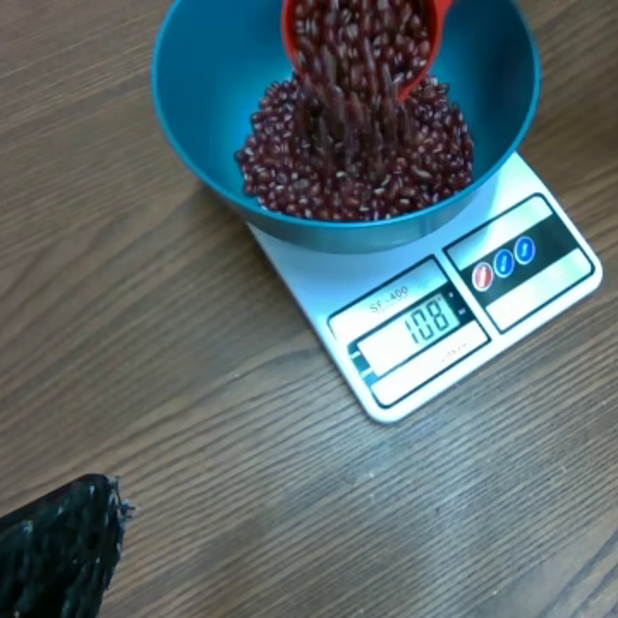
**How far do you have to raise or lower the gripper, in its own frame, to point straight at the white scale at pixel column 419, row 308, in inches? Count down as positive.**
2.1

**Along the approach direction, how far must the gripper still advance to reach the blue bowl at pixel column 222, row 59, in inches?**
9.2

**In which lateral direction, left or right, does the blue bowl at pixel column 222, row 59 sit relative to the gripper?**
left

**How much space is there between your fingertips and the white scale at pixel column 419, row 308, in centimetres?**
19.9

